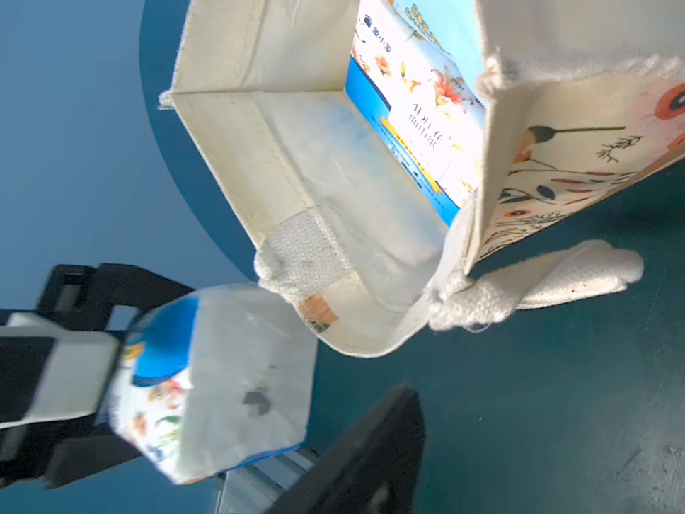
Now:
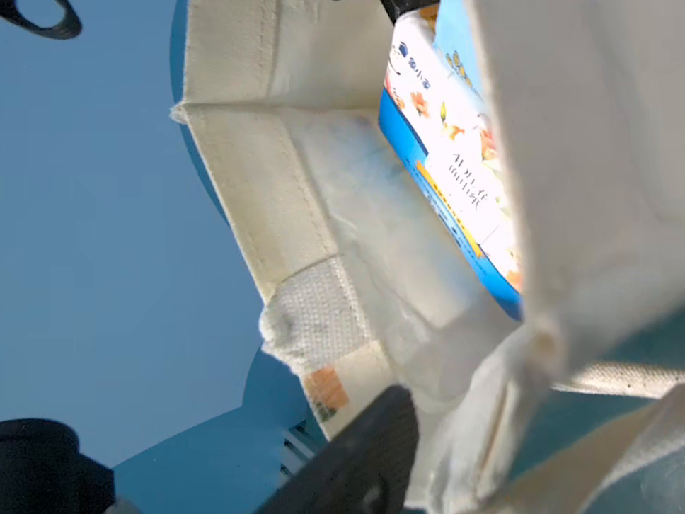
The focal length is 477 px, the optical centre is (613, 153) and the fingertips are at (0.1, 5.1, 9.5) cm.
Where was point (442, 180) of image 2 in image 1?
[404, 129]
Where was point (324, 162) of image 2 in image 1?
[294, 134]
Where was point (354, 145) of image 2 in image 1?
[320, 118]
